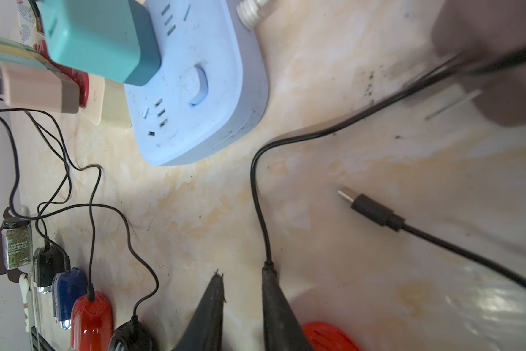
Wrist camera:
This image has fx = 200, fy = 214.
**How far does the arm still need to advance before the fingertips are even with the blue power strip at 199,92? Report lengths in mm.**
About 44 mm.

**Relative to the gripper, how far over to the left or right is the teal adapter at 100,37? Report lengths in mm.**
68 mm left to line up with the teal adapter at 100,37.

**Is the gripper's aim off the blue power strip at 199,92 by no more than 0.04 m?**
no

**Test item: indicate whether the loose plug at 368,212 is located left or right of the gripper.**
Going by the photo, right.

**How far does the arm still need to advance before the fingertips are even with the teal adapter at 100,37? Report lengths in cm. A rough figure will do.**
I'd say 5 cm.

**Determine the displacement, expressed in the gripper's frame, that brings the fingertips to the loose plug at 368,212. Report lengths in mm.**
The TCP reaches the loose plug at 368,212 after a tool-frame translation of 53 mm right, 35 mm up and 7 mm forward.

